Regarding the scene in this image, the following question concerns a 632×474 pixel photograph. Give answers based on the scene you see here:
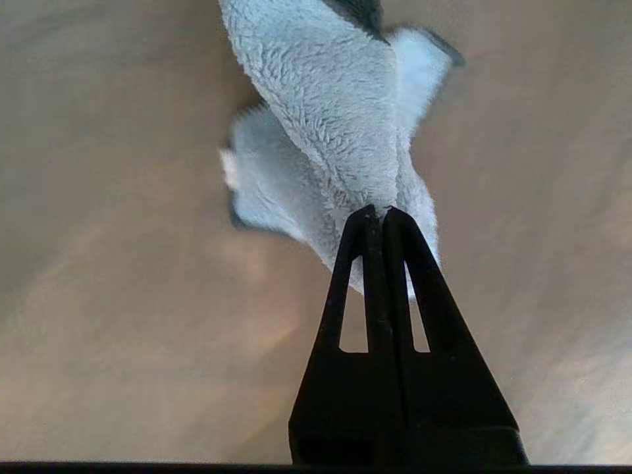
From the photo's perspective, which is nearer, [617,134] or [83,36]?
[83,36]

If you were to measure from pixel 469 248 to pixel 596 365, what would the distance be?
23.7 cm

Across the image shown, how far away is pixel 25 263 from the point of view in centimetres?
24.2

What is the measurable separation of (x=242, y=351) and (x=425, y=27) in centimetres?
23.7

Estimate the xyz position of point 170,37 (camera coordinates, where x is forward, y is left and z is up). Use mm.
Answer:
(205, 68, 94)

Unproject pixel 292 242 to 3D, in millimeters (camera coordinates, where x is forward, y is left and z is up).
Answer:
(274, 14, -4)

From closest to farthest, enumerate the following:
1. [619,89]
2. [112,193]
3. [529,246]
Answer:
[112,193]
[619,89]
[529,246]

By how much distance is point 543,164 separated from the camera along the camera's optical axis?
0.949ft

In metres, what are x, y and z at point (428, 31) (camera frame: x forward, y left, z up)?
(0.232, -0.062, 0.112)

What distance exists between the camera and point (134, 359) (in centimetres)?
28.9

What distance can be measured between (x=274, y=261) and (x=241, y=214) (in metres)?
0.040

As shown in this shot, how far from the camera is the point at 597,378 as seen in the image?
426 mm

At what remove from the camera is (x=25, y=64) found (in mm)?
198

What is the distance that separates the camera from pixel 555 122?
0.277 m

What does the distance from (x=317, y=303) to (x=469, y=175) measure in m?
0.135

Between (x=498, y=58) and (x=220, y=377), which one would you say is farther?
(x=220, y=377)

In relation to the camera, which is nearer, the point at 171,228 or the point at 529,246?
the point at 171,228

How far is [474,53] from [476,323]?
0.214 meters

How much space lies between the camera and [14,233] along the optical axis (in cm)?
23.3

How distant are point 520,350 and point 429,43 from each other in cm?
28.6

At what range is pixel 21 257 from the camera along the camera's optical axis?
0.239m

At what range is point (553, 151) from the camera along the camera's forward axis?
28.6cm

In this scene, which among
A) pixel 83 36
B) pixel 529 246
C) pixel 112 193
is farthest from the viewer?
pixel 529 246
